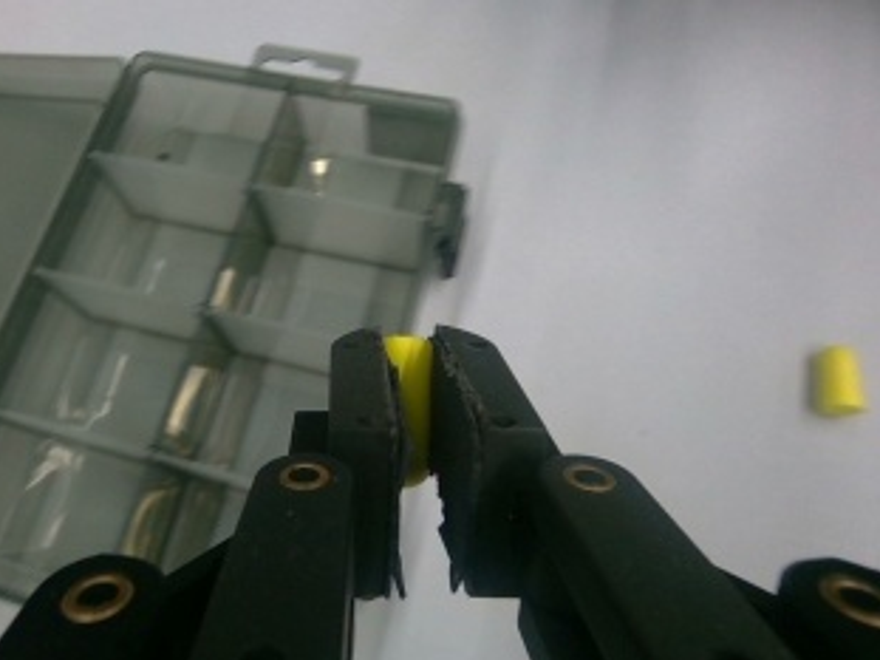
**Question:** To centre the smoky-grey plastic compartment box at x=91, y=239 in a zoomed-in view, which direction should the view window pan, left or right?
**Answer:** left

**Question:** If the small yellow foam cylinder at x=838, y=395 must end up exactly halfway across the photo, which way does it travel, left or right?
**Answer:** left

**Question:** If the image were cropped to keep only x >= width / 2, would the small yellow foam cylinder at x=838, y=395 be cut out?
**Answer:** no

